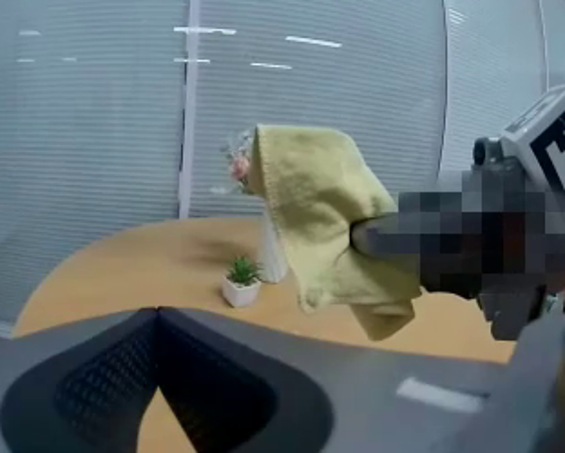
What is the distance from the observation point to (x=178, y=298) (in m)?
0.460

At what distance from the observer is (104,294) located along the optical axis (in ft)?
1.312

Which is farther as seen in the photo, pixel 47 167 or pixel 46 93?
pixel 47 167

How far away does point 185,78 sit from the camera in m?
0.762

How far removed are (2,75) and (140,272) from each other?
88.2cm

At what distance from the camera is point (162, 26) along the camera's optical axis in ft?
2.213

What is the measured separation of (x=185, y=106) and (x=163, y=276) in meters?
0.575

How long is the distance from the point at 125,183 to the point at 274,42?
2.331 ft

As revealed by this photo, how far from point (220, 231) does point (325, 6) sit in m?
0.873

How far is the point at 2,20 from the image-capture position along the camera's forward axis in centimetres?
42.4

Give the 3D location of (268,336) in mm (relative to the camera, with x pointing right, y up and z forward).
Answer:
(-3, -38, 97)

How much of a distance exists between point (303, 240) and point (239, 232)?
2.034 feet

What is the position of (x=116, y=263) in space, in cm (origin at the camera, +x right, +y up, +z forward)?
(-33.2, -9.0, 49.9)

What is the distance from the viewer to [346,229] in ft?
0.736

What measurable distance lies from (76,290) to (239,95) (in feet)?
2.488

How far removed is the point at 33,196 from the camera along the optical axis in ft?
2.252

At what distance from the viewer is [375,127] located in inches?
42.23

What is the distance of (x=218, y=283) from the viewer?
53.7cm

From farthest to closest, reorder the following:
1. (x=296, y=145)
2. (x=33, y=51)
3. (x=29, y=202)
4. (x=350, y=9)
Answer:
(x=350, y=9), (x=29, y=202), (x=33, y=51), (x=296, y=145)

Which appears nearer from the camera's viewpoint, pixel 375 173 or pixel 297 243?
pixel 297 243

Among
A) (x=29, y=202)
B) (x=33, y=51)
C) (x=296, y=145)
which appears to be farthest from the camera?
(x=29, y=202)

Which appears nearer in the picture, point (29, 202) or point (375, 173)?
point (29, 202)

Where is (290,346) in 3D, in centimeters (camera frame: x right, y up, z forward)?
(0.4, -3.8, 9.1)
